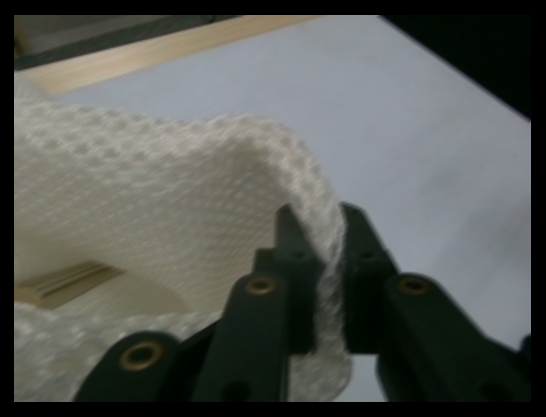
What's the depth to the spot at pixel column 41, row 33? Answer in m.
1.076 m
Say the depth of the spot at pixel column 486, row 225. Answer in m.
0.306 m
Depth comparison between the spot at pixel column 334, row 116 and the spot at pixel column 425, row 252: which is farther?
the spot at pixel column 334, row 116
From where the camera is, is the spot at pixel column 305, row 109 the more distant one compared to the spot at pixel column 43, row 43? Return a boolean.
false
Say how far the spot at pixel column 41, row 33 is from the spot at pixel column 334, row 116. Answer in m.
1.140 m
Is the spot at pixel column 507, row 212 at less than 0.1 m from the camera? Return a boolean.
false
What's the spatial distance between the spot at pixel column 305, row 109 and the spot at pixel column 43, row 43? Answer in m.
1.127 m
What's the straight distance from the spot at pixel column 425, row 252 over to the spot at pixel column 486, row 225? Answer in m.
0.075 m
